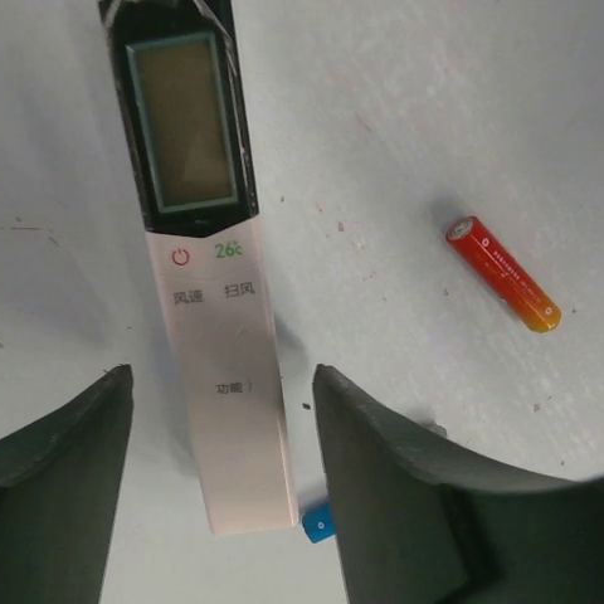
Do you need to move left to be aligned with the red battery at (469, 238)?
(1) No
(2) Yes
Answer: (1) No
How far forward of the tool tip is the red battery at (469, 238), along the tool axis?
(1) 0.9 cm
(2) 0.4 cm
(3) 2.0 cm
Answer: (3) 2.0 cm
